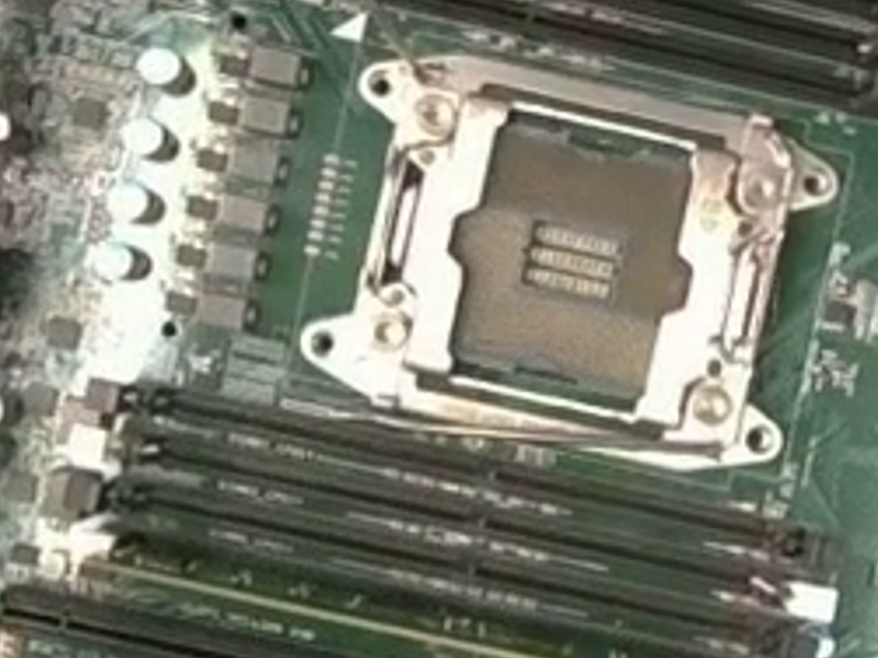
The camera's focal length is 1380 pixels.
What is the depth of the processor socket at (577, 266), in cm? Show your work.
Actual size ~ 8.4 cm
Opposite edges: (374, 224), (768, 306)
Size in the image = sqrt((768 - 374)**2 + (306 - 224)**2) = 402 px
Distance from the camera = focal length * actual size / size in the image = 1380 * 8.4 / 402 = 28.8 cm
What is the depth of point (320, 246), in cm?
29.0
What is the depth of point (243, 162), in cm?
28.4
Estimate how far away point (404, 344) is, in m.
0.29
